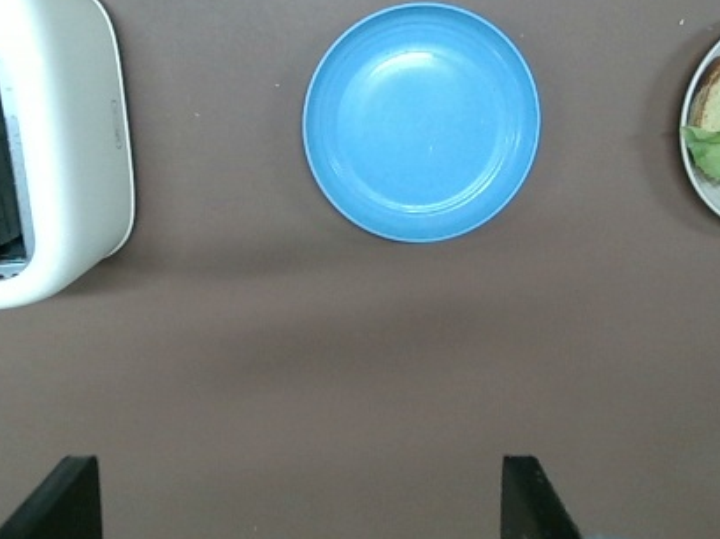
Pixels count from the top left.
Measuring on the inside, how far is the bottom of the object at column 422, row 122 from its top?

16 mm.

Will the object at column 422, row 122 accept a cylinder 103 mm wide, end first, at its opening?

Yep.

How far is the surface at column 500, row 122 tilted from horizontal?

14 deg.

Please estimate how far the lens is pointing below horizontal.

74 deg.

